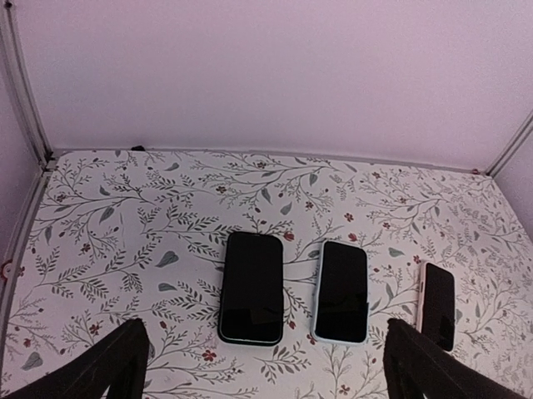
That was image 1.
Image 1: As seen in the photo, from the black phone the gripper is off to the left.
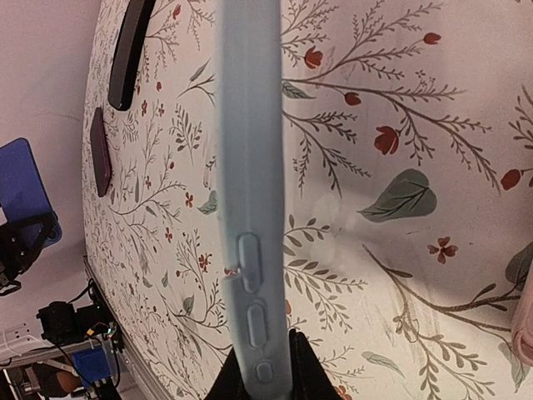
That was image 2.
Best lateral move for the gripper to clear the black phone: right.
